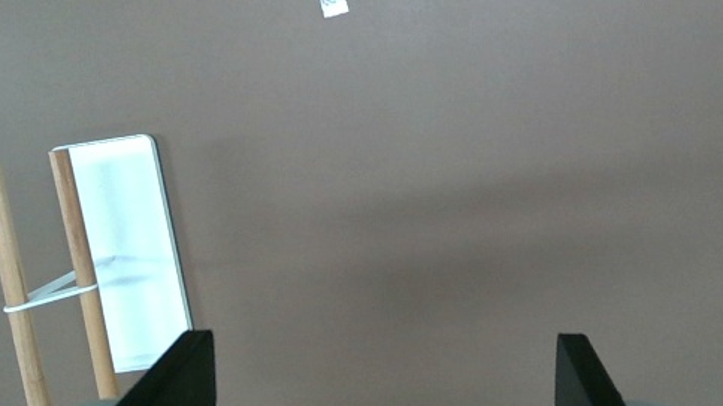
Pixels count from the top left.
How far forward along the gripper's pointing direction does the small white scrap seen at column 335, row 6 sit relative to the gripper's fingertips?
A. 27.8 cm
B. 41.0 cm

B. 41.0 cm

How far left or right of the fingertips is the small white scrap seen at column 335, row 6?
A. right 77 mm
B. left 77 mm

B. left 77 mm

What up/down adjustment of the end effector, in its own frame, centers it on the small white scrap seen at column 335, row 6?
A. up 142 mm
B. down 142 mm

A. up 142 mm

